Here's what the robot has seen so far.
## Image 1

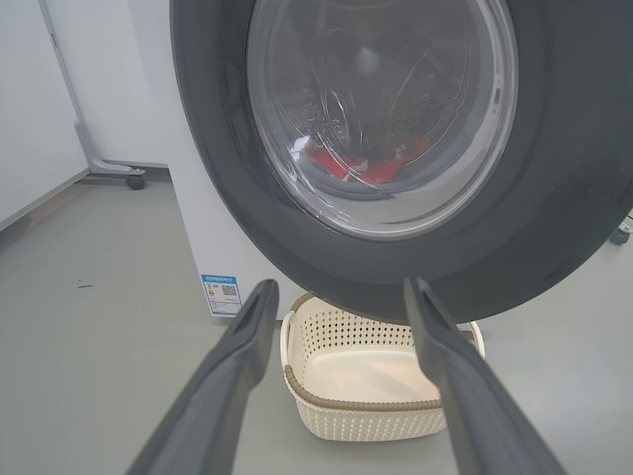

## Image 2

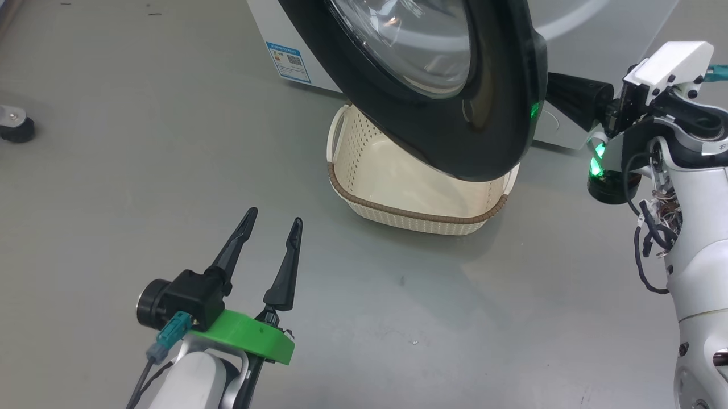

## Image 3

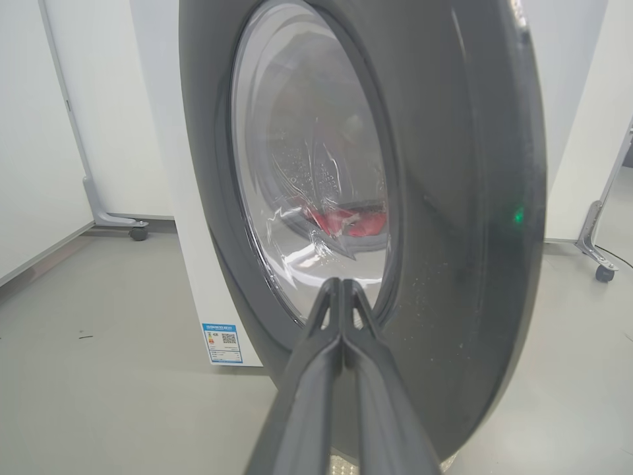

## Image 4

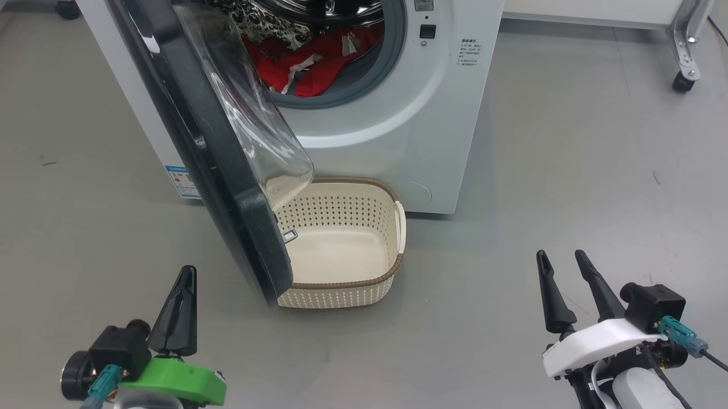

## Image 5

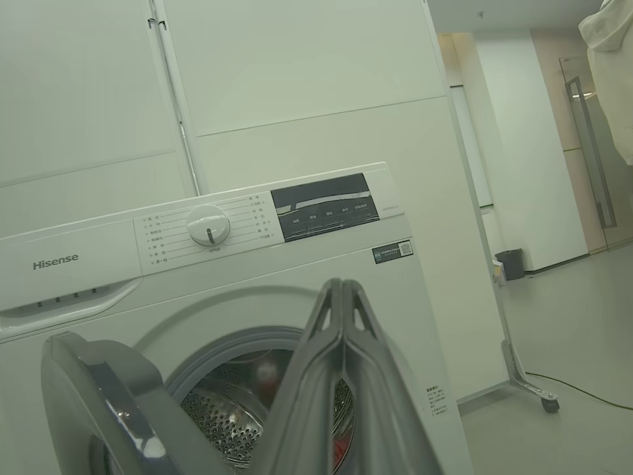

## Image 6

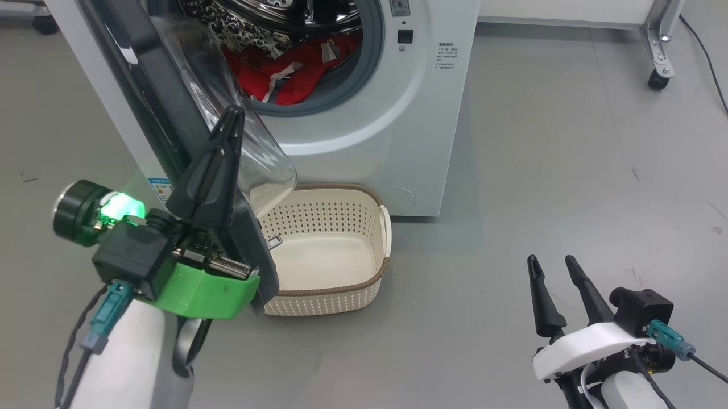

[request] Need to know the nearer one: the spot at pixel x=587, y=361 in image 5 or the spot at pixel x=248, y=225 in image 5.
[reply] the spot at pixel x=248, y=225 in image 5
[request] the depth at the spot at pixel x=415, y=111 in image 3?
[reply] ~11 centimetres
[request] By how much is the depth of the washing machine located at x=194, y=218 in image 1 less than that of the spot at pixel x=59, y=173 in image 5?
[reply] 26 centimetres
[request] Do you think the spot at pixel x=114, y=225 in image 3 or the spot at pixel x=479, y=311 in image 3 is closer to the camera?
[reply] the spot at pixel x=479, y=311 in image 3
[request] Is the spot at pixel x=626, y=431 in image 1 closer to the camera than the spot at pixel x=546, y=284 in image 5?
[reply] yes
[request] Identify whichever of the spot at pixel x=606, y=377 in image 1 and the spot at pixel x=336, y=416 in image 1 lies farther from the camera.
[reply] the spot at pixel x=606, y=377 in image 1
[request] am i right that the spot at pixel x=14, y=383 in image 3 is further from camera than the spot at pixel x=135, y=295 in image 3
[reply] no
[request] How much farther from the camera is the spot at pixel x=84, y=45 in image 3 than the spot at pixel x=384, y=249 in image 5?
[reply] 37 centimetres
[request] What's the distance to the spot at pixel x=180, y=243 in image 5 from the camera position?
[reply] ~35 centimetres
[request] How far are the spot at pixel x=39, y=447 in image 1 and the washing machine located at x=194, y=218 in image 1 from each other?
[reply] ~36 centimetres
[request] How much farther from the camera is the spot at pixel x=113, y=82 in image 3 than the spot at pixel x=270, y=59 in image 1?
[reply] 47 centimetres
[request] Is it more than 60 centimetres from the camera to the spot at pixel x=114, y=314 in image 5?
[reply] no
